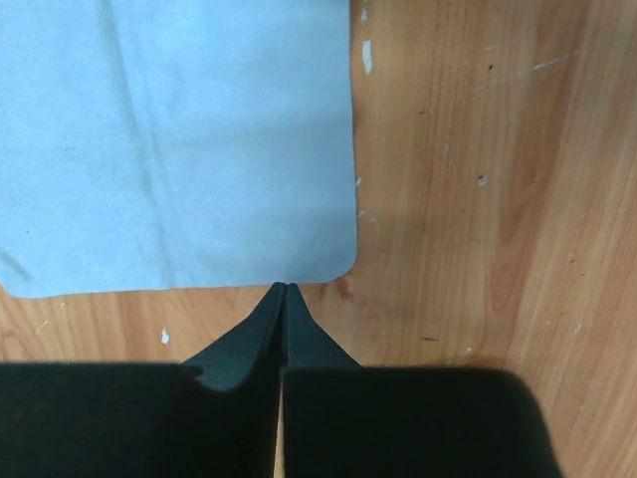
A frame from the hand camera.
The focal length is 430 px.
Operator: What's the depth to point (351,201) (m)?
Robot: 0.143 m
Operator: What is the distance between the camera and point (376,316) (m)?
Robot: 0.163 m
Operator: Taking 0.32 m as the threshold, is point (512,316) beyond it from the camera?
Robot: no
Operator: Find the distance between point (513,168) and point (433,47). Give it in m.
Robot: 0.046 m
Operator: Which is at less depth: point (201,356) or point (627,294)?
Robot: point (201,356)
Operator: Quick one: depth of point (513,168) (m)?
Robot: 0.139 m
